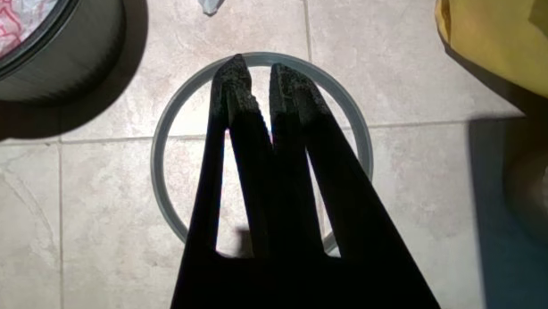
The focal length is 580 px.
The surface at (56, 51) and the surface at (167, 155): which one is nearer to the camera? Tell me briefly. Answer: The surface at (56, 51) is closer to the camera.
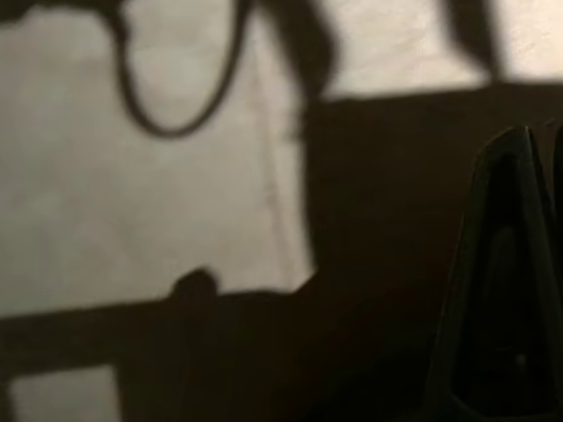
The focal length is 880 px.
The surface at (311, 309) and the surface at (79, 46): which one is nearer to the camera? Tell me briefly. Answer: The surface at (79, 46) is closer to the camera.
